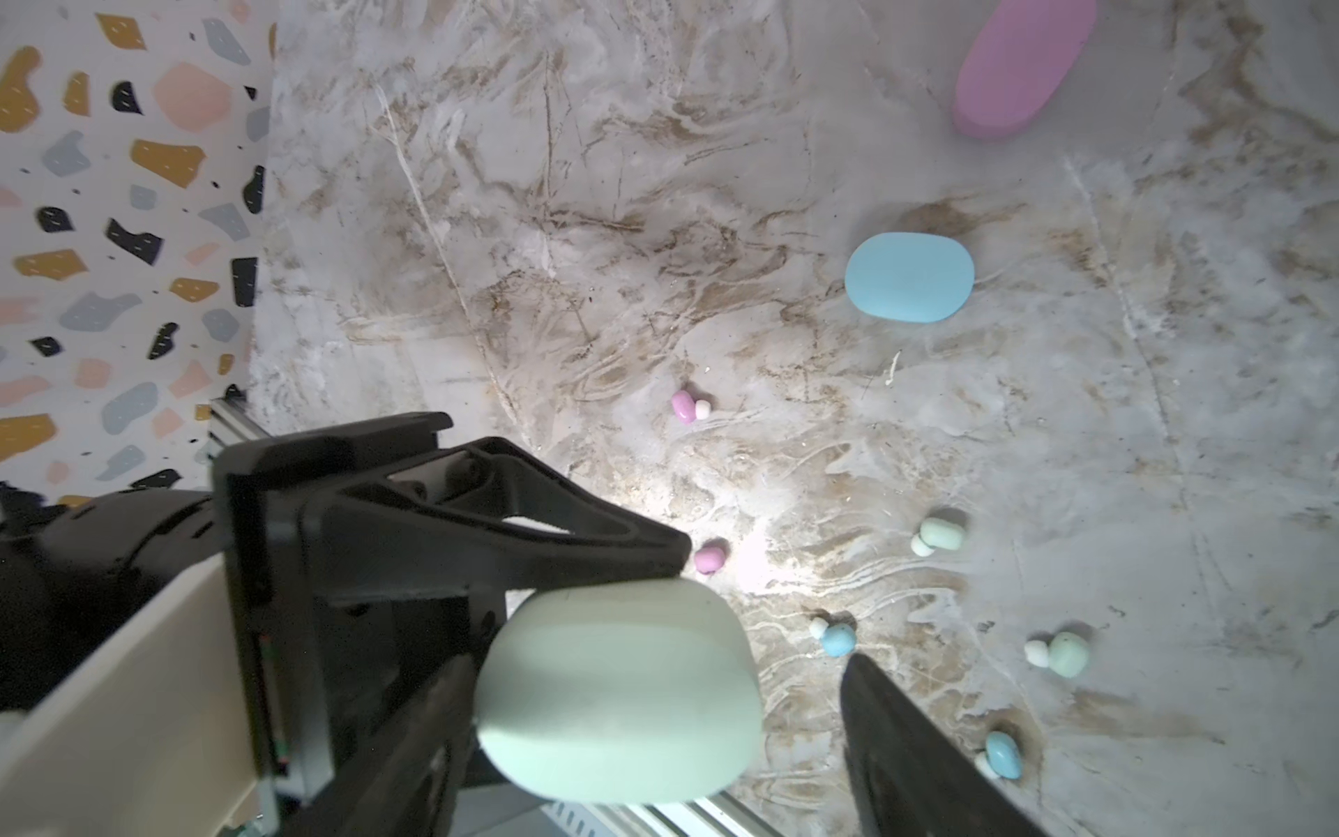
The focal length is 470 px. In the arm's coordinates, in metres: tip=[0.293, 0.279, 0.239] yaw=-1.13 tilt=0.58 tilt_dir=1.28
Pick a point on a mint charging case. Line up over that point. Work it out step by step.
Mint charging case: pixel (616, 696)
Spot straight below the gripper: (654, 682)
Gap right in the picture ≈ -0.005 m
Gap up in the picture ≈ 0.000 m
Picture right, in the arm's axes = (cos(yaw), sin(yaw)) = (cos(-1.13), sin(-1.13)) = (0.427, -0.904)
Picture up, in the arm's axes = (-sin(yaw), cos(yaw)) = (0.904, 0.427)
Move = gap right * picture right + gap up * picture up = -0.005 * (0.427, -0.904) + 0.000 * (0.904, 0.427) = (-0.002, 0.005) m
New position = tip + move = (0.293, 0.279) + (-0.002, 0.005) = (0.291, 0.284) m
Distance to move = sqrt((-0.002)^2 + 0.005^2) = 0.005 m
Already lined up (within 0.02 m)? 0.005 < 0.02, so yes
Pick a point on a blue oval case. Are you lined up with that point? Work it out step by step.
Blue oval case: pixel (909, 276)
Spot straight below the gripper: (654, 682)
Gap right in the picture ≈ 0.050 m
Gap up in the picture ≈ 0.101 m
Picture right, in the arm's axes = (cos(yaw), sin(yaw)) = (cos(-1.13), sin(-1.13)) = (0.427, -0.904)
Picture up, in the arm's axes = (-sin(yaw), cos(yaw)) = (0.904, 0.427)
Move = gap right * picture right + gap up * picture up = 0.050 * (0.427, -0.904) + 0.101 * (0.904, 0.427) = (0.113, -0.002) m
New position = tip + move = (0.293, 0.279) + (0.113, -0.002) = (0.406, 0.277) m
Distance to move = sqrt(0.113^2 + (-0.002)^2) = 0.113 m
Lined up (within 0.02 m)? 0.113 >= 0.02, so no
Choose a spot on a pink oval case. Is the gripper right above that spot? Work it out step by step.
Pink oval case: pixel (1022, 65)
Spot straight below the gripper: (654, 682)
Gap right in the picture ≈ 0.092 m
Gap up in the picture ≈ 0.186 m
Picture right, in the arm's axes = (cos(yaw), sin(yaw)) = (cos(-1.13), sin(-1.13)) = (0.427, -0.904)
Picture up, in the arm's axes = (-sin(yaw), cos(yaw)) = (0.904, 0.427)
Move = gap right * picture right + gap up * picture up = 0.092 * (0.427, -0.904) + 0.186 * (0.904, 0.427) = (0.207, -0.004) m
New position = tip + move = (0.293, 0.279) + (0.207, -0.004) = (0.500, 0.275) m
Distance to move = sqrt(0.207^2 + (-0.004)^2) = 0.207 m
Lined up (within 0.02 m)? 0.207 >= 0.02, so no
